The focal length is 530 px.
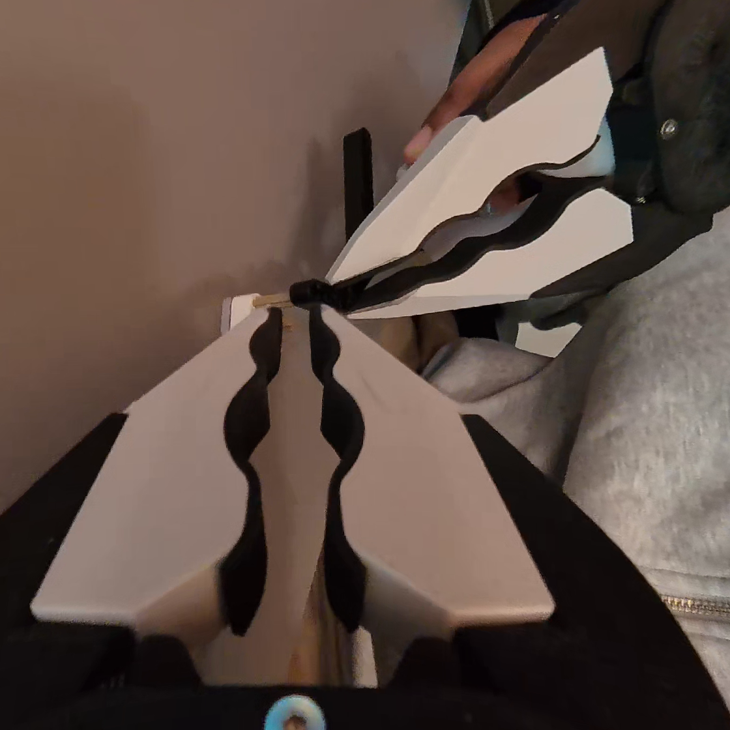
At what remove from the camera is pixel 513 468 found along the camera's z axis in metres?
0.089

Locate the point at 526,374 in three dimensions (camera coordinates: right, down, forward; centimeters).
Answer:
(10.9, 0.7, 38.2)

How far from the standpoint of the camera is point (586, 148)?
0.571ft

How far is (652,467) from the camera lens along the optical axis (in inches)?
10.61

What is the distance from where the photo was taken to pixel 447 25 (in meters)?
0.429

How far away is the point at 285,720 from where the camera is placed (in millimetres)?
51

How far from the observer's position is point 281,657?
19.4 centimetres

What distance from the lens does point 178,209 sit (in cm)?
15.6

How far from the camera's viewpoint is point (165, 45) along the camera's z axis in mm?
154

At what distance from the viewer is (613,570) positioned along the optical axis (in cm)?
7.4

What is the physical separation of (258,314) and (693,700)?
0.101 m

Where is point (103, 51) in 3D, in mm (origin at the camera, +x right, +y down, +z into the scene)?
(-70, -83, 133)

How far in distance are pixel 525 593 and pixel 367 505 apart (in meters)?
0.024

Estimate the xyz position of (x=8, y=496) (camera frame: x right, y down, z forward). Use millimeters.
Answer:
(-78, 29, 106)

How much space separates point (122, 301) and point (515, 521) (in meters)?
0.111
